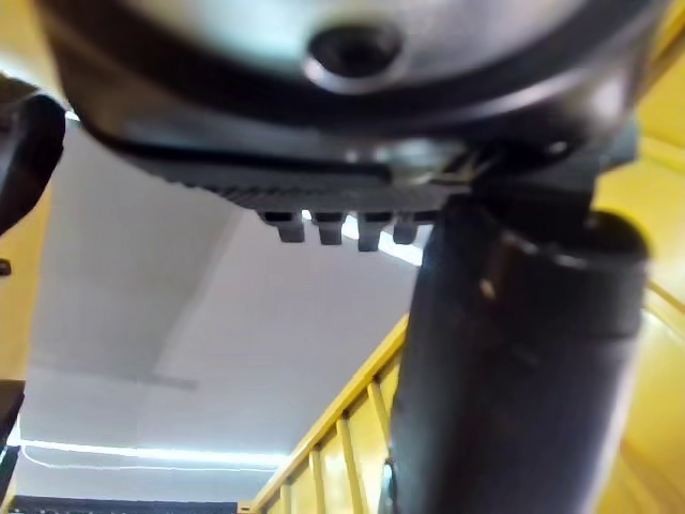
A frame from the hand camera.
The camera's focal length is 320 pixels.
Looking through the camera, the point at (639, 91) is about 5 centimetres away.
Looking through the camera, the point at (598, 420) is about 4 centimetres away.
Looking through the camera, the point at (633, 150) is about 5 centimetres away.
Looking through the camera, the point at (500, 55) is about 4 centimetres away.
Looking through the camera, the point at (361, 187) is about 6 centimetres away.
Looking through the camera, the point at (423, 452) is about 6 centimetres away.
